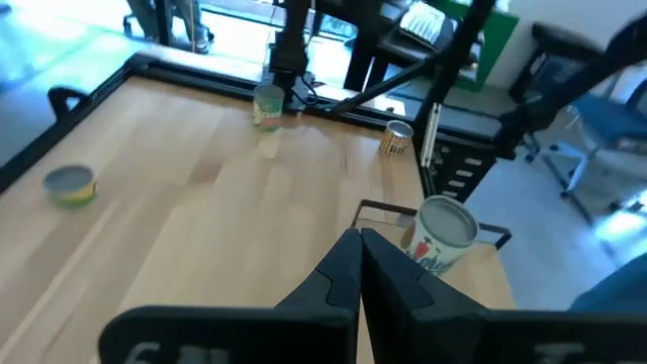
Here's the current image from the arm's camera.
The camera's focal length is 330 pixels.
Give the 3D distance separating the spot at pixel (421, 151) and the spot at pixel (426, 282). Around 0.788 meters
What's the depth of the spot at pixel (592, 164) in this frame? Around 2.735 meters
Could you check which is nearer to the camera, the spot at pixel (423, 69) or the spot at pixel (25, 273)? The spot at pixel (25, 273)
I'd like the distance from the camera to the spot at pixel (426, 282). Around 0.069 meters
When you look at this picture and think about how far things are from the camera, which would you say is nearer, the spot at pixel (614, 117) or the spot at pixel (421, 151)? The spot at pixel (421, 151)
